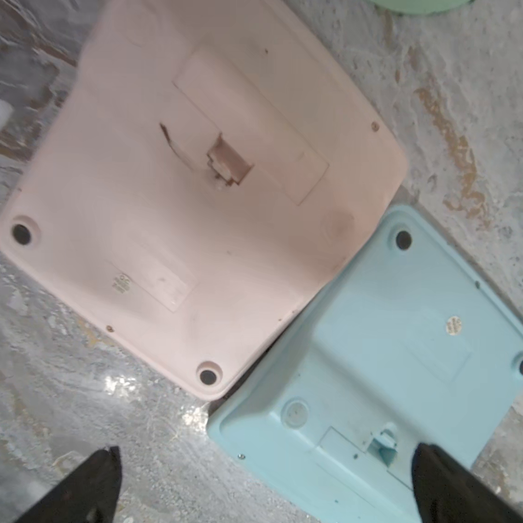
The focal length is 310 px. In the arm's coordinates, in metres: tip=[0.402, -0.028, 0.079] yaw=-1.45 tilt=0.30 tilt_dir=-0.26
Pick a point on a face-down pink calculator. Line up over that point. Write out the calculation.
Face-down pink calculator: pixel (201, 191)
Going straight down, the gripper lands at: (255, 385)
Error right in the picture ≈ -0.019 m
Error up in the picture ≈ 0.077 m
Picture right, in the arm's axes = (cos(yaw), sin(yaw)) = (cos(-1.45), sin(-1.45)) = (0.121, -0.993)
Picture up, in the arm's axes = (-sin(yaw), cos(yaw)) = (0.993, 0.121)
Move = error right × picture right + error up × picture up = -0.019 × (0.121, -0.993) + 0.077 × (0.993, 0.121) = (0.074, 0.028) m
New position = tip + move = (0.402, -0.028) + (0.074, 0.028) = (0.476, 0.000) m
Length of the move = √(0.074² + 0.028²) = 0.079 m
Lined up to begin with (within 0.02 m)? 0.079 ≥ 0.02, so no
